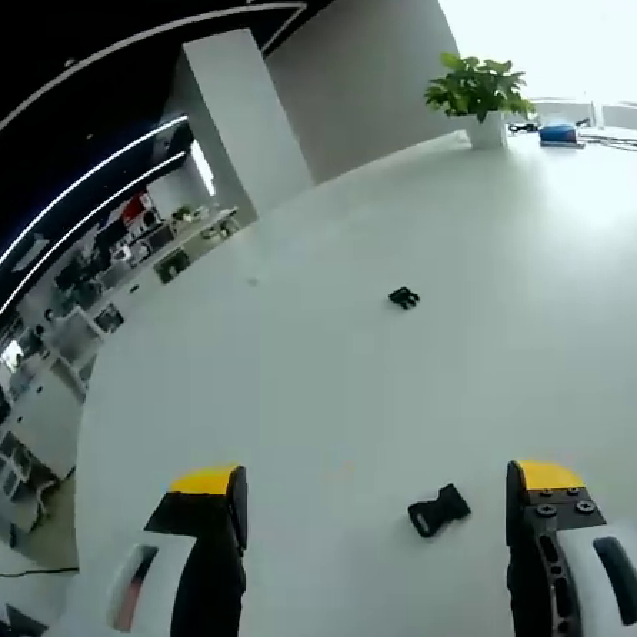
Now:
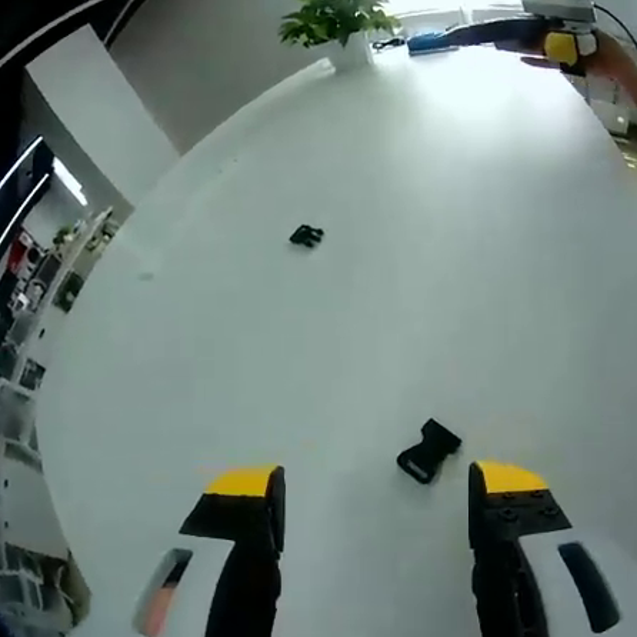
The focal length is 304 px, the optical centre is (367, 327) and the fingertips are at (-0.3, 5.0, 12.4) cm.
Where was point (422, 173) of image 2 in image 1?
[523, 265]
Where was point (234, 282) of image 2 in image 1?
[327, 317]
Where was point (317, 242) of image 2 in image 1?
[412, 305]
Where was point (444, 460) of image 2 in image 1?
[450, 523]
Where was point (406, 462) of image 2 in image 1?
[416, 513]
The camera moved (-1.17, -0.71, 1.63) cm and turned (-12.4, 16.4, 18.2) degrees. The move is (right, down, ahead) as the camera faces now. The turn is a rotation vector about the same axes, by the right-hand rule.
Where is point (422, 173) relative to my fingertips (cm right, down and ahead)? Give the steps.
In image 1: (523, 265)
Lens distortion: too large to triangulate
Estimated depth ≈ 25.3 cm
Right of the camera ≈ 5.0 cm
Down from the camera ≈ -14.3 cm
From the fingertips = (right, down, depth) - fingertips = (5.0, -14.3, 25.3) - (-0.3, 5.0, 12.4) = (5.3, -19.3, 12.9) cm
Would the fingertips close on that exact spot? no
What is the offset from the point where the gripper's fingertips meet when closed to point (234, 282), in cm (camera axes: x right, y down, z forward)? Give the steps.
In image 1: (327, 317)
Lens distortion: too large to triangulate
Estimated depth ≈ 25.9 cm
Right of the camera ≈ -12.3 cm
Down from the camera ≈ -4.2 cm
From the fingertips = (right, down, depth) - fingertips = (-12.3, -4.2, 25.9) - (-0.3, 5.0, 12.4) = (-12.0, -9.2, 13.5) cm
Would the fingertips close on that exact spot? no
